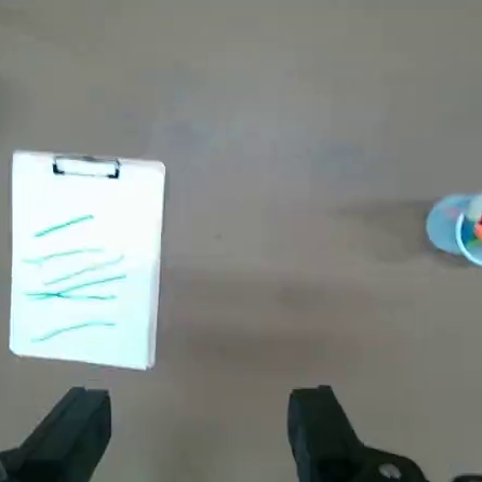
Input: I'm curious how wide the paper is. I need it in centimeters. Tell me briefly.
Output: Looks like 22.2 cm.
